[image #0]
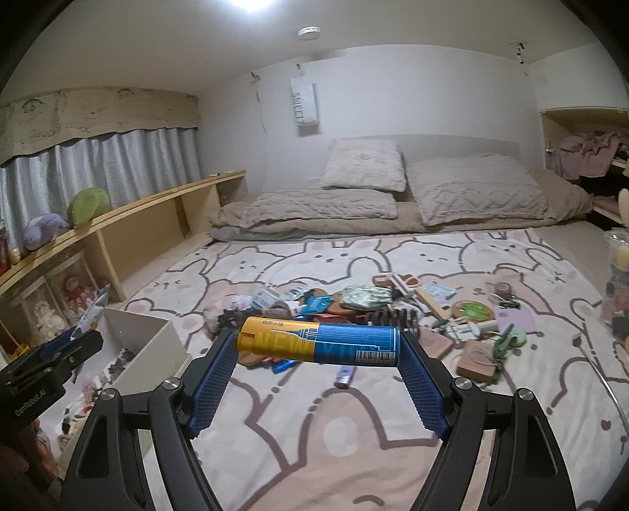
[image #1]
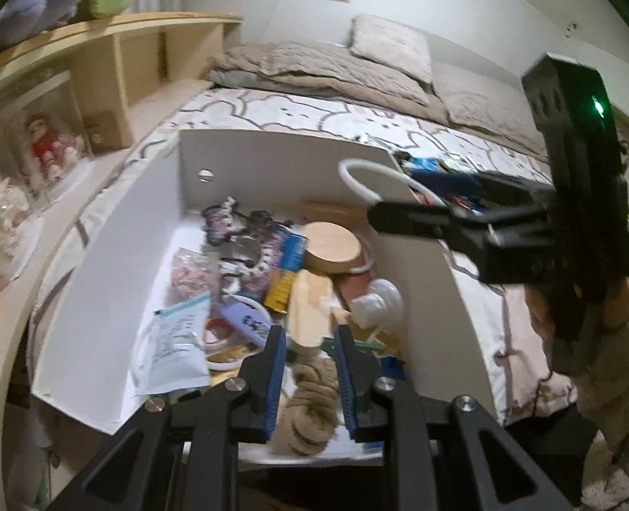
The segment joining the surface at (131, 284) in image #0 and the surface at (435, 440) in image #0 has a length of ninety-nine centimetres.
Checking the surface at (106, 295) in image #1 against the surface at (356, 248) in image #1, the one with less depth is the surface at (106, 295) in image #1.
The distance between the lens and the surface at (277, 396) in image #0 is thirty-three centimetres.
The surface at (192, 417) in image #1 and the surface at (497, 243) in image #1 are eleven centimetres apart.
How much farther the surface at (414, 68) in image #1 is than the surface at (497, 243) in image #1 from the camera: eighty-two centimetres.
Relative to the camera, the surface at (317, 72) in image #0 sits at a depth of one hundred centimetres.
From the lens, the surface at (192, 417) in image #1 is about six centimetres away.
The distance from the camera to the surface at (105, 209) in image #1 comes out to thirty-one centimetres.
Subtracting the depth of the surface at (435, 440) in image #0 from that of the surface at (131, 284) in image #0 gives fifty centimetres.
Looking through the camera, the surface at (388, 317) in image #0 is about forty centimetres away.
